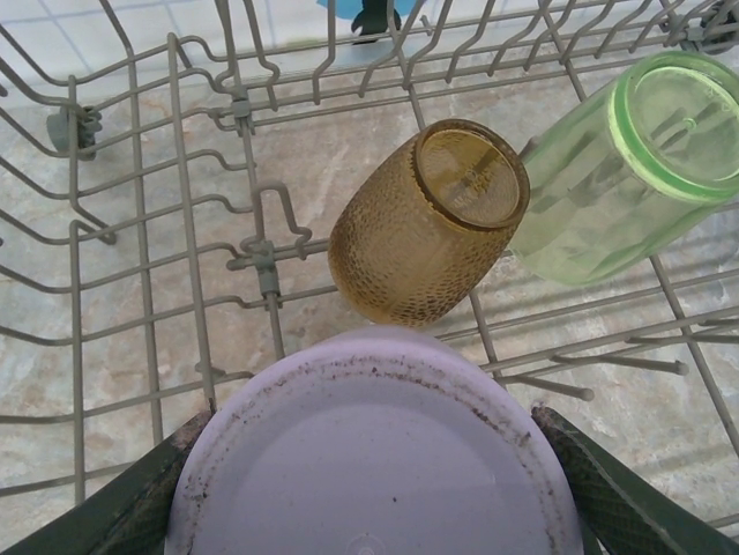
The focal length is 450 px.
how far is it the lilac cup @ (x=370, y=461) to the green cup @ (x=629, y=169)
15.4 cm
whats closer to the camera the lilac cup @ (x=370, y=461) or the amber cup @ (x=404, y=250)
the lilac cup
How far from the amber cup @ (x=404, y=250) is pixel (x=274, y=537)?
11.9 cm
What depth would a depth sensor at the camera report for the green cup @ (x=629, y=169)?
16.8 cm
Could you estimate how far pixel (x=367, y=298) is from the camera?
20.6 cm
Which object has the greater depth, pixel (x=330, y=389) or pixel (x=147, y=100)?
pixel (x=147, y=100)
